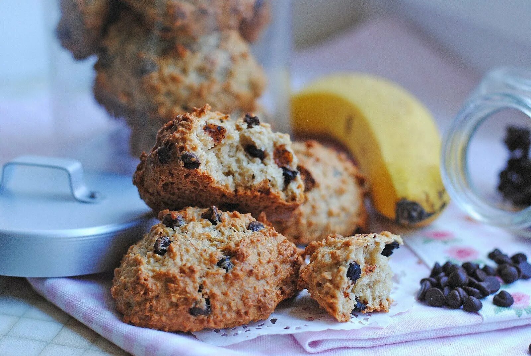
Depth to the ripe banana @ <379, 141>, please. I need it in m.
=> 0.416 meters
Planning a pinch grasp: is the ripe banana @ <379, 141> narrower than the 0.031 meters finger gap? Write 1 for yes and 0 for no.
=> 0
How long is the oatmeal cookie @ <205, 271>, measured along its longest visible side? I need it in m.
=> 0.069 meters
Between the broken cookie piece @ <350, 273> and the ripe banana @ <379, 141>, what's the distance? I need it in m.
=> 0.133 meters
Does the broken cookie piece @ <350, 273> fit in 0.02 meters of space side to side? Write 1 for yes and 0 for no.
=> 0
